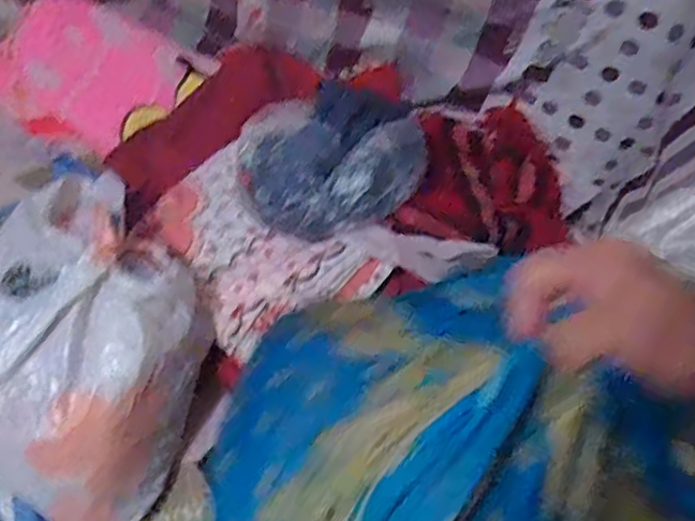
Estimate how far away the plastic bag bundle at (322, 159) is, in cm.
82.9
